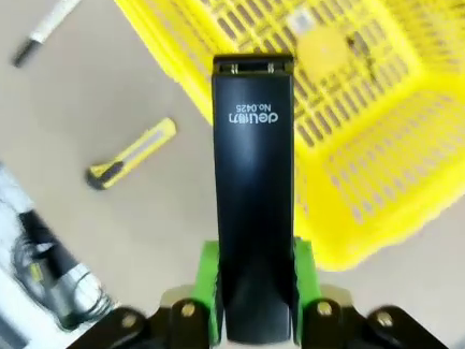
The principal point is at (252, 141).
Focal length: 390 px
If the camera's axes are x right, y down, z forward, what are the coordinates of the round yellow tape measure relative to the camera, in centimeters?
(8.2, -10.4, 43.8)
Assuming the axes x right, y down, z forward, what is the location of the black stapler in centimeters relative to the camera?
(0.1, 1.3, 12.0)
